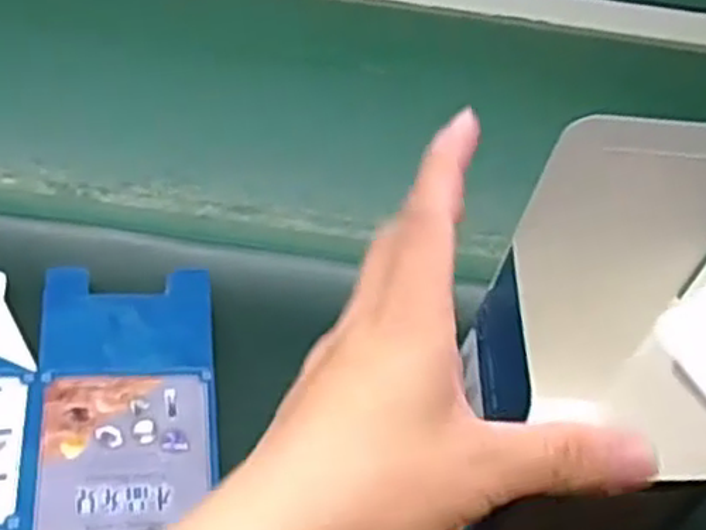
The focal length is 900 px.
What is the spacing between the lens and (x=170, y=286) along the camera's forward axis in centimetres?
44.5

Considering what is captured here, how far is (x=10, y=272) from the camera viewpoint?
432mm

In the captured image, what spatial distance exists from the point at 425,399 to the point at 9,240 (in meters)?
0.278

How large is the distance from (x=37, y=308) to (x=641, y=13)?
46.0 centimetres

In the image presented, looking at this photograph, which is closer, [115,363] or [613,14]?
[115,363]

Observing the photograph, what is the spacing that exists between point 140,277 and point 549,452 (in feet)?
0.823

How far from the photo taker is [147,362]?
1.368 feet

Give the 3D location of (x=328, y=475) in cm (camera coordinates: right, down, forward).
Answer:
(-0.7, 5.5, 24.2)

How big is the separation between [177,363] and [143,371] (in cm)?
1.6

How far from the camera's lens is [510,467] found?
25.2 cm

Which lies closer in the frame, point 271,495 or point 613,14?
point 271,495

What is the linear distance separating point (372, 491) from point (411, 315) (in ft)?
0.169

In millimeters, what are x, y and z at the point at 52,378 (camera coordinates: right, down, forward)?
(-136, 51, 403)

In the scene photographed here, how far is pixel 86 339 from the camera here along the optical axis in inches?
16.50

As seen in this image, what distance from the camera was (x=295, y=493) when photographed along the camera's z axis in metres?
0.240

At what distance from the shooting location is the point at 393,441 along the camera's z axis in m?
0.244

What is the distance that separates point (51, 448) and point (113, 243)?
11.4 centimetres

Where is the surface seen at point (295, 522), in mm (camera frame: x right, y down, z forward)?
(-15, 65, 234)

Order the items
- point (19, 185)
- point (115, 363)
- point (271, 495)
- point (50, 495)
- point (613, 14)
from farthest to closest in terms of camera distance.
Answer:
1. point (613, 14)
2. point (19, 185)
3. point (115, 363)
4. point (50, 495)
5. point (271, 495)

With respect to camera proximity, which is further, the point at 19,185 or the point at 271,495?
the point at 19,185

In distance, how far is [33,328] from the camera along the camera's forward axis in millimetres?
418

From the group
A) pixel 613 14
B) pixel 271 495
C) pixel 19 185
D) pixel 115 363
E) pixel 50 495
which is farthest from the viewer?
pixel 613 14

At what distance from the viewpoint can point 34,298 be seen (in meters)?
0.426
